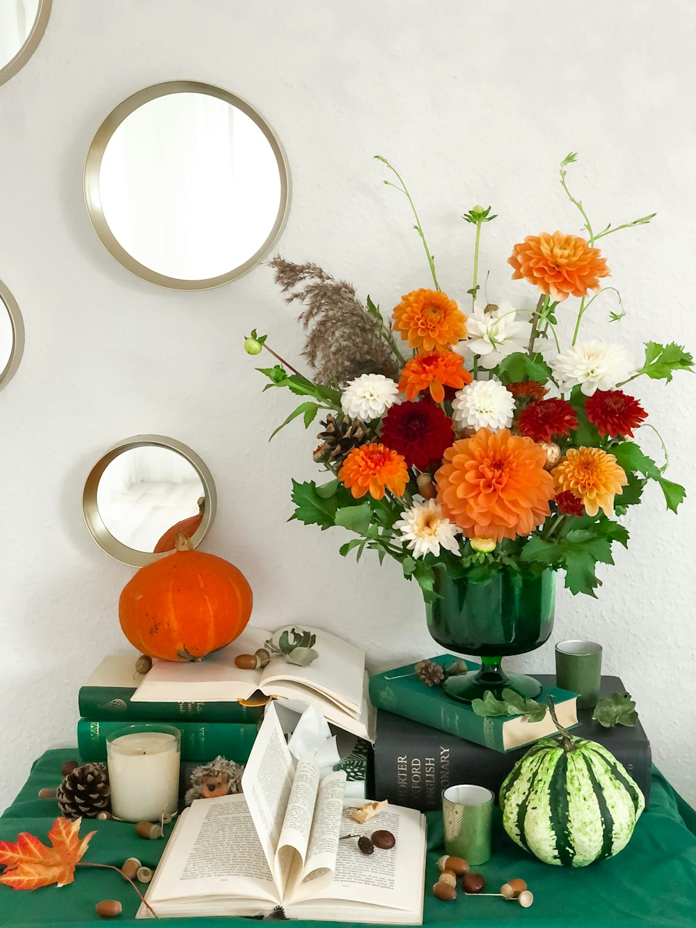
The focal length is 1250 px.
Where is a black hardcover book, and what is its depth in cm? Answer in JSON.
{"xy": [481, 766], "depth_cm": 130.7}
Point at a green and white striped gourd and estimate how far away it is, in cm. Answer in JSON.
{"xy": [571, 802], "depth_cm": 118.6}
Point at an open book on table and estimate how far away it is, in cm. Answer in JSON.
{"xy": [291, 848], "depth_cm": 121.6}
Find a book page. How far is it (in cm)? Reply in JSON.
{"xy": [269, 787], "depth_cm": 121.4}
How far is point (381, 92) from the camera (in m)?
1.433
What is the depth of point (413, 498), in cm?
128.8
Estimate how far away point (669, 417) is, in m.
1.448
